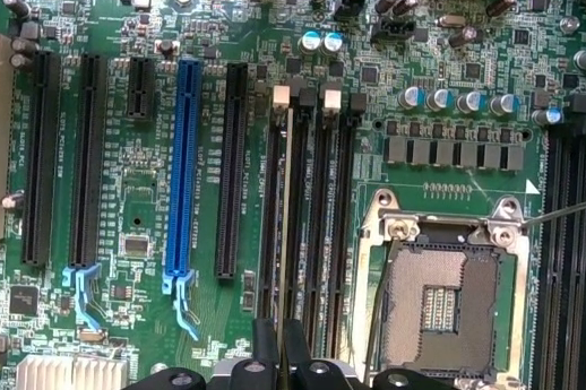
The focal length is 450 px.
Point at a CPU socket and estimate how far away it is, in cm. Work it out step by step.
Position in the image: (447, 302)
Edge pixels: (355, 276), (526, 302)
Size in pixels = √((526 − 355)² + (302 − 276)²) = 173 px
True size ≈ 7.9 cm
Depth = focal length × true size ÷ size in pixels = 450 × 7.9 ÷ 173 = 20.5 cm
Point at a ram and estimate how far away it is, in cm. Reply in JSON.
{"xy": [287, 183], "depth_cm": 19.2}
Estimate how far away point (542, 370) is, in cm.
19.5
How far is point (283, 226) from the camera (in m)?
0.193
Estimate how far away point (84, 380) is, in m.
0.190
